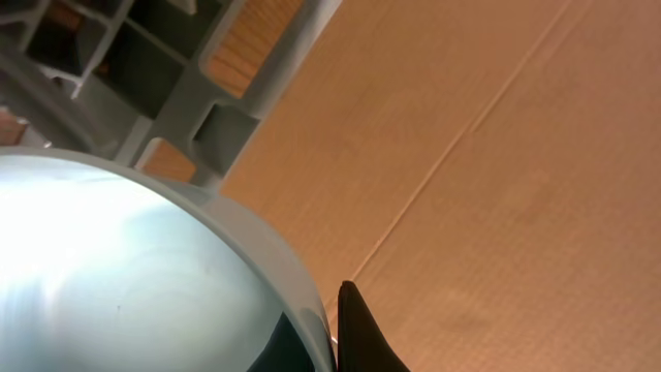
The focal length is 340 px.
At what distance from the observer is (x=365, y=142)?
286mm

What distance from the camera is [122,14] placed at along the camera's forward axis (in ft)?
0.496

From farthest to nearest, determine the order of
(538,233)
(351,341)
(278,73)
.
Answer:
(538,233)
(278,73)
(351,341)

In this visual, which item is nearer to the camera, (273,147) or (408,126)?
(408,126)

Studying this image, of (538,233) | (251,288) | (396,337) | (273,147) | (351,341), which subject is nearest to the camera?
(351,341)

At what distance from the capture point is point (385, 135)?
0.281 metres

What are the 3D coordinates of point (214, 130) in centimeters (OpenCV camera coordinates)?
(-4.9, -2.3, 14.6)

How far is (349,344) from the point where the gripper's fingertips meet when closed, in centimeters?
3.2

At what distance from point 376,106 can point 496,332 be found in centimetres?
20.0

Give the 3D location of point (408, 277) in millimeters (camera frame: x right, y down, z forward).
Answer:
(66, 76, 272)

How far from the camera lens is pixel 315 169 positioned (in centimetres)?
29.8

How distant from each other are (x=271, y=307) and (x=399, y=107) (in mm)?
213

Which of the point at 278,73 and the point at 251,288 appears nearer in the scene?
the point at 251,288

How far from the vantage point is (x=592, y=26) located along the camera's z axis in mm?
240

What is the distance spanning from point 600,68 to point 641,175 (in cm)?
8.0

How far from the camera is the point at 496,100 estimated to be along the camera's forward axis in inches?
10.11

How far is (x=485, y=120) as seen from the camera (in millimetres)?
259

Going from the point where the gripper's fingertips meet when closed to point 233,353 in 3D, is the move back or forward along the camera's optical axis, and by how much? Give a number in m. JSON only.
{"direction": "forward", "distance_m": 0.022}

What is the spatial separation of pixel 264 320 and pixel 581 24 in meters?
0.293

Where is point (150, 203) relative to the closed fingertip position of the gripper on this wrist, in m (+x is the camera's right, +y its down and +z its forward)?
(-0.058, -0.029, 0.015)

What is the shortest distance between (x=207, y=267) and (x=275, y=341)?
2.18 inches

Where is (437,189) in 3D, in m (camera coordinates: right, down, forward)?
(0.088, 0.004, 0.267)

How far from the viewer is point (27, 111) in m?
0.097

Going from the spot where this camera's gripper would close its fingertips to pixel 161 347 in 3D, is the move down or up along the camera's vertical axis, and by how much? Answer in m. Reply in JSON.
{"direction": "down", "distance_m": 0.024}

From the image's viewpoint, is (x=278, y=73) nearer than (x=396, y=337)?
Yes

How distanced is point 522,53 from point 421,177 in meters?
0.119

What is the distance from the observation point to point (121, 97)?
0.495 feet
